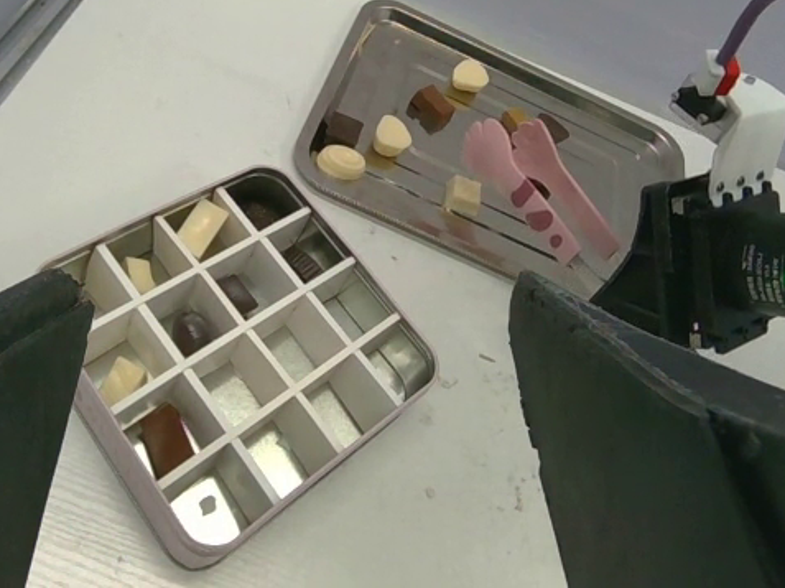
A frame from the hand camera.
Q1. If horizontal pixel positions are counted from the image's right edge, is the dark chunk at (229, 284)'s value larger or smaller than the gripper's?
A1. larger

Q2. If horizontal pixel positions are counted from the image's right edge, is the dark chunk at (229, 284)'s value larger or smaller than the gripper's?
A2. larger

